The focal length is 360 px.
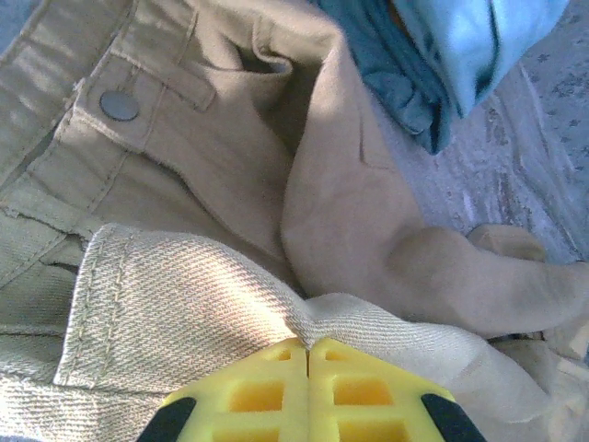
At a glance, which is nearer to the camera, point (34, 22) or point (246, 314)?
point (246, 314)

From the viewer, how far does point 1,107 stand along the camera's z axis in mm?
164

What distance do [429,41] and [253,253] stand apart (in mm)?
194

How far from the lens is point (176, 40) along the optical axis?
20.9 cm

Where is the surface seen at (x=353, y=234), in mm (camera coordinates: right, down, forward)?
(37, 9, 245)

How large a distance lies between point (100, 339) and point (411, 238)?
22.5cm

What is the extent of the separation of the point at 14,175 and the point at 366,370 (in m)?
0.179

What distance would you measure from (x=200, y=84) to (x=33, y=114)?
3.37 inches

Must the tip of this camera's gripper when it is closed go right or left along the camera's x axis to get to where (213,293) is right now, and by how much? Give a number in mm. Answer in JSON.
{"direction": "left", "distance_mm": 25}

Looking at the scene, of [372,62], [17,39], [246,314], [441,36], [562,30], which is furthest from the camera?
[562,30]

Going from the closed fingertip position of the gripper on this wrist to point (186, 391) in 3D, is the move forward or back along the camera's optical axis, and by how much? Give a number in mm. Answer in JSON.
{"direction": "back", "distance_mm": 27}

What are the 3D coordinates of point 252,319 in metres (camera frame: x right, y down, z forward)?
(-0.013, 0.027, 0.099)

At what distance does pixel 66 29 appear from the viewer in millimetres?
181

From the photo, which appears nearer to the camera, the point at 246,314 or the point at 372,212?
the point at 246,314

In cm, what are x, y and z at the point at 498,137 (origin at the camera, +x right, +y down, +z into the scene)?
(23.5, -9.9, 42.3)

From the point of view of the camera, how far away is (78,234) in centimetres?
16.9

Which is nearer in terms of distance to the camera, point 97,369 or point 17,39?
point 97,369

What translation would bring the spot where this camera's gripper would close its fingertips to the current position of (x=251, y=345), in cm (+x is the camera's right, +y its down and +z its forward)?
(-1.5, 0.0, 0.8)

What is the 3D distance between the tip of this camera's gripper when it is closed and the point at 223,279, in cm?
3.0

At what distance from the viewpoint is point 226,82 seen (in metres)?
0.218

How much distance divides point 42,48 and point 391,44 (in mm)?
230

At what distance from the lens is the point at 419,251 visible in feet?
0.875

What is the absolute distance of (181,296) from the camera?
0.333 feet

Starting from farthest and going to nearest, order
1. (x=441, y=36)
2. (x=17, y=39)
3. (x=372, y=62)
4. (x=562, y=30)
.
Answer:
(x=562, y=30) > (x=372, y=62) > (x=441, y=36) > (x=17, y=39)

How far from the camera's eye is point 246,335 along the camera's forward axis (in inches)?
3.96

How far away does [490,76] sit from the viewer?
270 millimetres

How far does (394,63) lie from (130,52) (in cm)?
19.8
